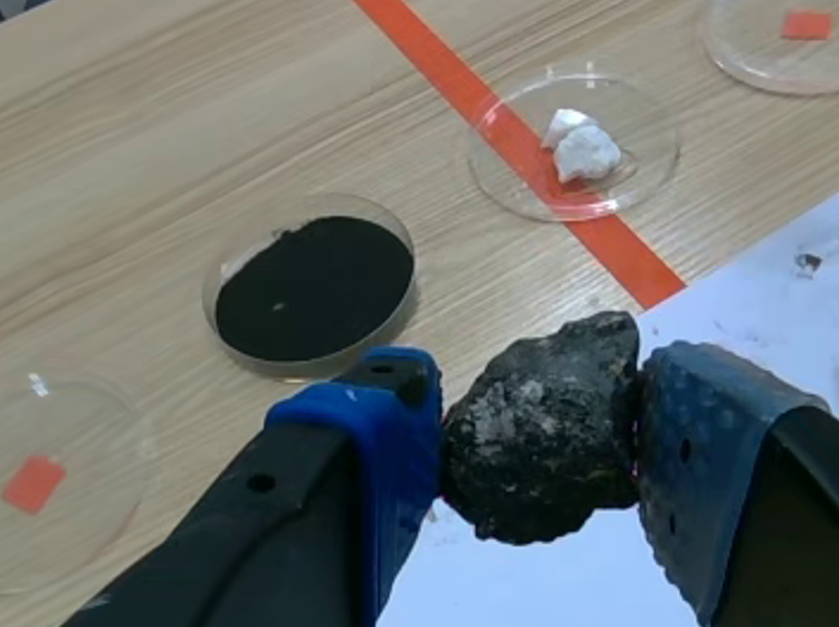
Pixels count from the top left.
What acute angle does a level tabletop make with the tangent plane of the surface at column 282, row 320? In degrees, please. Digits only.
3
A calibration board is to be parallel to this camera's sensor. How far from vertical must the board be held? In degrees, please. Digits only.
51
